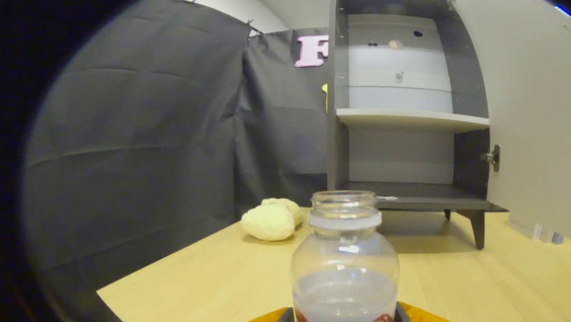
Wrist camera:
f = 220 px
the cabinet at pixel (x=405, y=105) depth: 645 mm
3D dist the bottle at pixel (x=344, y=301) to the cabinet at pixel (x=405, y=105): 745 mm
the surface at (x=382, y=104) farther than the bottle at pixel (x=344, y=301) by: 593 mm
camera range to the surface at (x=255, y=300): 287 mm
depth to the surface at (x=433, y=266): 306 mm
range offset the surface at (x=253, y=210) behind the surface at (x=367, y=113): 175 mm
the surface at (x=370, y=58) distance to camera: 685 mm
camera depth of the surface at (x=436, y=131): 535 mm
